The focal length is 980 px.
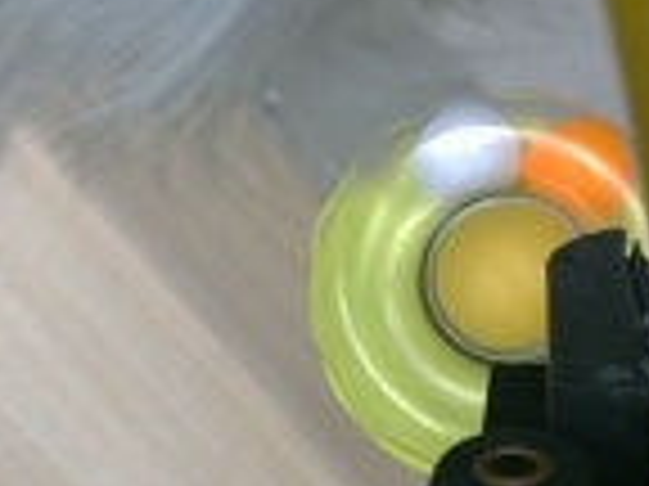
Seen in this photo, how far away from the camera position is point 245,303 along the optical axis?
481 mm

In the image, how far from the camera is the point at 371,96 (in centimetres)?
47.3

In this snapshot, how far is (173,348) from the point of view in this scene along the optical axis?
0.483 m

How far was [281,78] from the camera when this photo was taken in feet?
1.571

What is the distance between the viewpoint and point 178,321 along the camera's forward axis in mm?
483

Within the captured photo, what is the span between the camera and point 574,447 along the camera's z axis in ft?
0.245

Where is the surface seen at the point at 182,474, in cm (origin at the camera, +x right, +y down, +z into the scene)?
(-6.2, 10.7, 47.8)

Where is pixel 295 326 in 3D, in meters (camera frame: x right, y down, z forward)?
(-0.011, 0.039, 0.478)

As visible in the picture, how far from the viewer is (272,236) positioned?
481 millimetres

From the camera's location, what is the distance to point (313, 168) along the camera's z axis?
18.78 inches

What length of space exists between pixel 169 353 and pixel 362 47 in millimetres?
169

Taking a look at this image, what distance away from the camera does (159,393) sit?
0.482 metres

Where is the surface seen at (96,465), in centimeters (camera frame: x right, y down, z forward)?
(-10.0, 10.2, 48.2)
